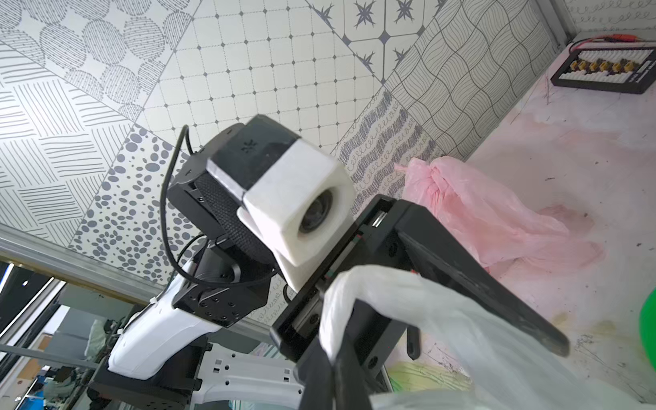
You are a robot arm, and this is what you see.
Check whether the distance from the camera to the surface at (550,11) exceeds 30 cm. Yes.
If you measured from the camera, would the surface at (531,191) or the surface at (498,153) be closer? The surface at (531,191).
Give me the range from the camera to the surface at (630,333). (Unit: cm) 31.8 cm.
How much is the distance from the surface at (531,191) to the surface at (550,11), in cm? 37.8 cm.
Along the viewing direction, how far away is the surface at (632,289), in cm? 33.1 cm.
How far apart are the surface at (630,333) and the surface at (632,289) in real space, point to point, in cm? 5.0 cm.
Okay, the surface at (603,312) versus the surface at (312,103): which one's closer to the camera? The surface at (603,312).
Tell me how far it is between the surface at (312,103) and the surface at (603,312). (Unit: cm) 53.5 cm.
